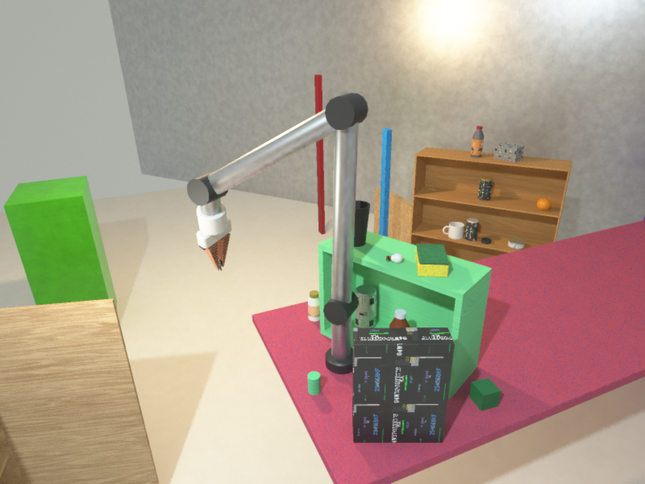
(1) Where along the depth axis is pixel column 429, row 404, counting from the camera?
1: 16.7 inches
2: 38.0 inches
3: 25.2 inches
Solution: 2
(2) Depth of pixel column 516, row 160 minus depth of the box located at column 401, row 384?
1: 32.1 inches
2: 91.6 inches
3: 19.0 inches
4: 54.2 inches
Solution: 4
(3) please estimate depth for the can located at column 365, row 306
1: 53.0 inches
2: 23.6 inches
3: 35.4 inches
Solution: 1
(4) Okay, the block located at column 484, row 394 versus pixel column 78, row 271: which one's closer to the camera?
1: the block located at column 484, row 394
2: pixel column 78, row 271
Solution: 1
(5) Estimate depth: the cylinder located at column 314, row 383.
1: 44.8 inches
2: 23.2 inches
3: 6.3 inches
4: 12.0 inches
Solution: 1
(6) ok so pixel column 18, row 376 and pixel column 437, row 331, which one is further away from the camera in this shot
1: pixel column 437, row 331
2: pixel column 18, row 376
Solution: 2
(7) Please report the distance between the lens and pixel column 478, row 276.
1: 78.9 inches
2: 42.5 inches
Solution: 2
